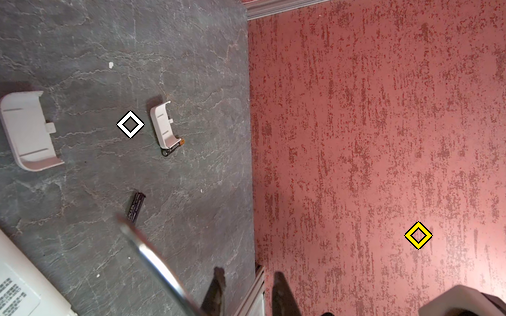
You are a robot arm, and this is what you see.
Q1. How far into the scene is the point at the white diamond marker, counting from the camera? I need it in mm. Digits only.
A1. 278

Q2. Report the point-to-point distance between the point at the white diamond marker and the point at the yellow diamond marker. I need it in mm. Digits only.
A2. 689

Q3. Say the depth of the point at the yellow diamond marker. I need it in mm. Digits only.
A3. 622

